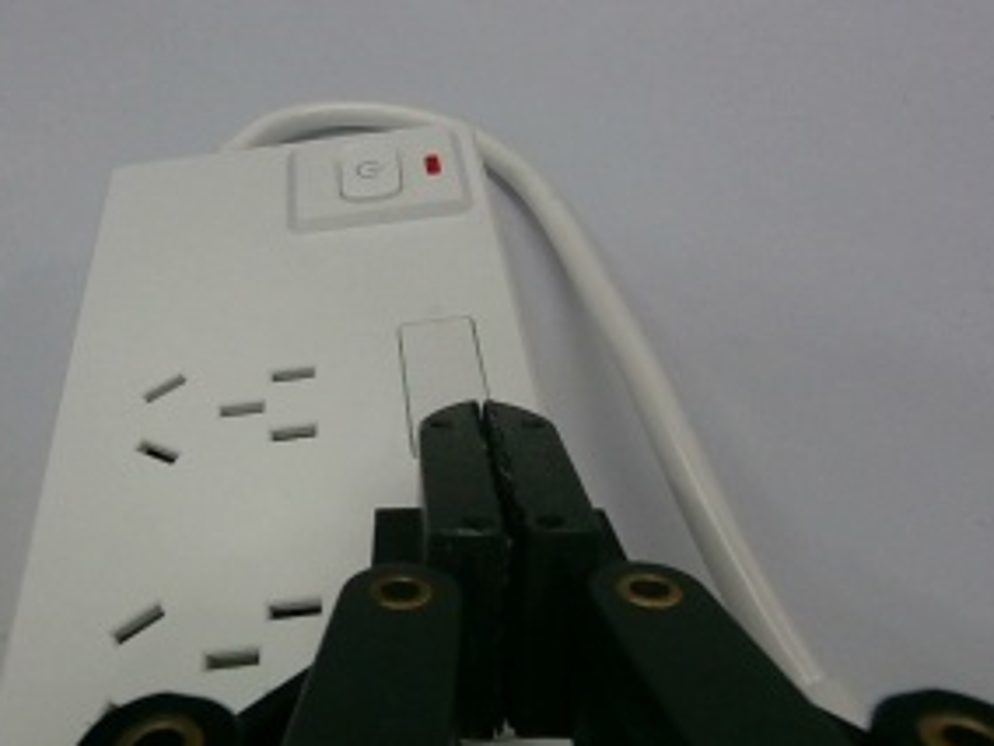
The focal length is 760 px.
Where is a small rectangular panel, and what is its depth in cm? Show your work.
Pixel: (439, 362)
Edge pixels: (402, 389), (486, 378)
Apparent size = sqrt((486 - 402)**2 + (389 - 378)**2) = 85 px
True size ~ 1.4 cm
Distance = focal length * true size / apparent size = 760 * 1.4 / 85 = 12.5 cm
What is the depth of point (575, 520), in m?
0.08
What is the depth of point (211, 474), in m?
0.12
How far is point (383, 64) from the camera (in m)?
0.24
